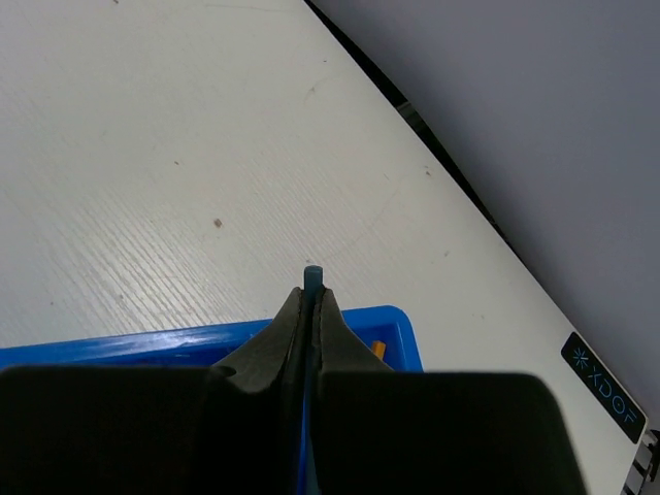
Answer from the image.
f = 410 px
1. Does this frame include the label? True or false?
True.
